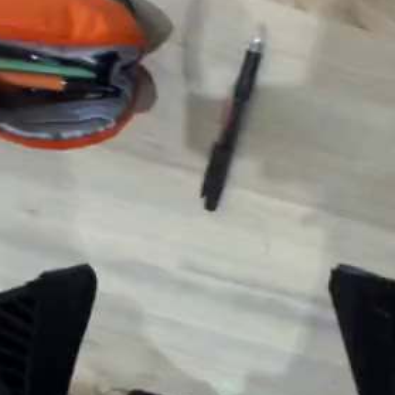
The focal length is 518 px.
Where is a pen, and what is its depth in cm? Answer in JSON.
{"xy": [231, 124], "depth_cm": 38.6}
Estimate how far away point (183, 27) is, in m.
0.36
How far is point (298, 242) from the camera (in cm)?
43.6
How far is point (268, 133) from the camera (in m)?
0.39
